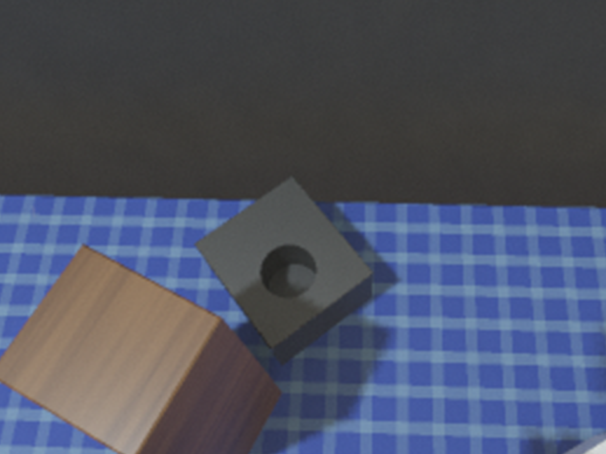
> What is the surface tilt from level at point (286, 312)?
0 deg
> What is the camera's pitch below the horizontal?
66 deg
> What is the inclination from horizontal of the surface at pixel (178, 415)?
90 deg
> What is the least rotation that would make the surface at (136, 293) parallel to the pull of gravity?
90 deg
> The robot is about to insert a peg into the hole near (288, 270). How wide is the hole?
3.0 centimetres
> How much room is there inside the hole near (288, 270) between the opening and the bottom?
3.2 centimetres
